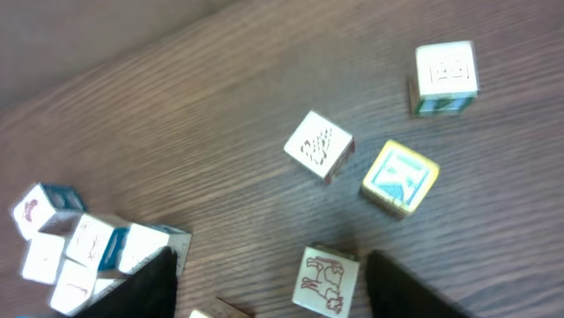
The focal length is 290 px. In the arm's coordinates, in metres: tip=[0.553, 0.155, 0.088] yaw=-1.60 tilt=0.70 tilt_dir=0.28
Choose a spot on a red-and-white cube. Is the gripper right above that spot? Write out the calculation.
Red-and-white cube: at (323, 291)
Going straight down, the gripper lands at: (307, 248)
Offset right in the picture ~ 0.009 m
Offset up in the picture ~ -0.021 m
Picture right, in the arm's axes = (cos(yaw), sin(yaw)) = (cos(-1.60), sin(-1.60)) = (-0.029, -1.000)
Picture up, in the arm's axes = (-sin(yaw), cos(yaw)) = (1.000, -0.029)
Move = offset right * picture right + offset up * picture up = 0.009 * (-0.029, -1.000) + (-0.021) * (1.000, -0.029) = (-0.021, -0.008) m
New position = tip + move = (0.553, 0.155) + (-0.021, -0.008) = (0.532, 0.147) m
Distance to move = sqrt((-0.021)**2 + (-0.008)**2) = 0.022 m
Lined up (within 0.02 m)? 0.022 >= 0.02, so no
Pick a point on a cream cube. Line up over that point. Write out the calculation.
Cream cube: at (40, 270)
Going straight down, the gripper lands at: (307, 248)
Offset right in the picture ~ -0.189 m
Offset up in the picture ~ -0.021 m
Picture right, in the arm's axes = (cos(yaw), sin(yaw)) = (cos(-1.60), sin(-1.60)) = (-0.029, -1.000)
Picture up, in the arm's axes = (-sin(yaw), cos(yaw)) = (1.000, -0.029)
Move = offset right * picture right + offset up * picture up = -0.189 * (-0.029, -1.000) + (-0.021) * (1.000, -0.029) = (-0.016, 0.190) m
New position = tip + move = (0.553, 0.155) + (-0.016, 0.190) = (0.537, 0.345) m
Distance to move = sqrt((-0.016)**2 + 0.190**2) = 0.191 m
Lined up before moving (within 0.02 m)? 0.191 >= 0.02, so no
